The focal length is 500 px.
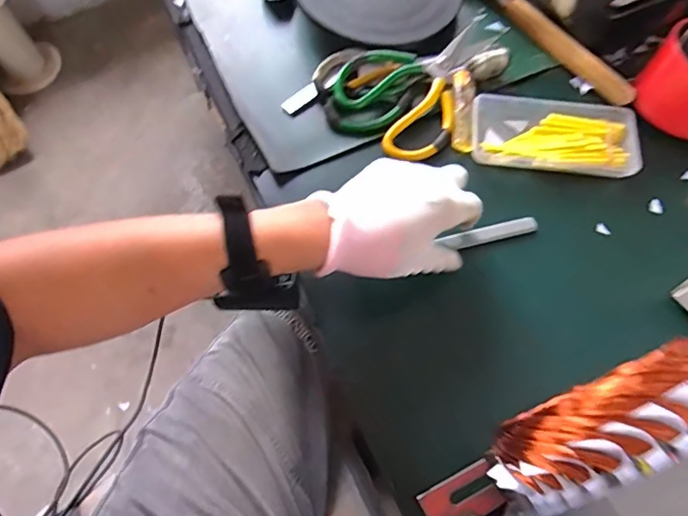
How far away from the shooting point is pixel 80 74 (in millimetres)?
1737

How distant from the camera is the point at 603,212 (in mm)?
488

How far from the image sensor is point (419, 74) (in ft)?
1.79

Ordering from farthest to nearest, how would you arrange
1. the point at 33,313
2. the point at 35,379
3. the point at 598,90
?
the point at 35,379
the point at 598,90
the point at 33,313

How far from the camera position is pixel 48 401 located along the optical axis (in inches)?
45.07

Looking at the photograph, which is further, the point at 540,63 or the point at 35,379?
the point at 35,379

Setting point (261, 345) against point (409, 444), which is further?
point (261, 345)

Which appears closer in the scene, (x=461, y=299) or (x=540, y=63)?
(x=461, y=299)

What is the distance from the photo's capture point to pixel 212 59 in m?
0.57

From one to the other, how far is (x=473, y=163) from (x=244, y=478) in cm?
39.1

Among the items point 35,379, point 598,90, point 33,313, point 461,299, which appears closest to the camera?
point 33,313

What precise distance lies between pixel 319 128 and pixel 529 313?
277mm

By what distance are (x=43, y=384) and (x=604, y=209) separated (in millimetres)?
1205

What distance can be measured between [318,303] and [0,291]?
0.800ft

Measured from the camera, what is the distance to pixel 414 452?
1.585ft

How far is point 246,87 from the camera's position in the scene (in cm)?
55.3

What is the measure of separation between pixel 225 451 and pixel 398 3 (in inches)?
20.55

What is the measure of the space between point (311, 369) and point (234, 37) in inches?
16.00

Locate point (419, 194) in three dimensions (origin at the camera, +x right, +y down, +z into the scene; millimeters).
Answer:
(58, -49, 388)

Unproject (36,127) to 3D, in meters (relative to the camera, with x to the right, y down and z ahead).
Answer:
(-0.964, -0.406, 1.520)

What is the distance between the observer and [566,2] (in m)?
0.49

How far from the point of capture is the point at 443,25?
1.887 ft

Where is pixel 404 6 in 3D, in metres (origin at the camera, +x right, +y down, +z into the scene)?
(0.067, -0.283, 0.571)
